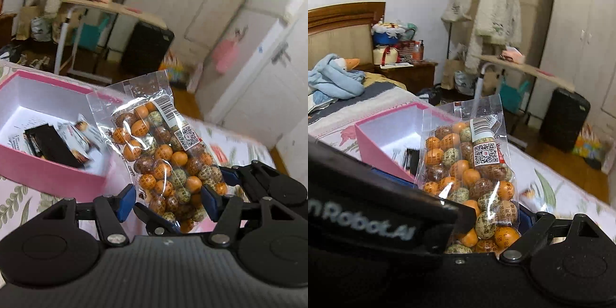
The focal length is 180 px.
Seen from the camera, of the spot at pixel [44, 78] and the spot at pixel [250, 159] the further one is the spot at pixel [250, 159].
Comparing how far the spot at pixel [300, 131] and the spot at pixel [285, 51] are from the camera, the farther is the spot at pixel [300, 131].
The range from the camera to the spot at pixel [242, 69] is 1160 mm.
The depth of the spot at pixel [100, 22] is 1298 mm.
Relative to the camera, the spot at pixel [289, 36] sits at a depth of 842 mm.
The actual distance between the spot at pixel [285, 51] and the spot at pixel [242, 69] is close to 445 mm.
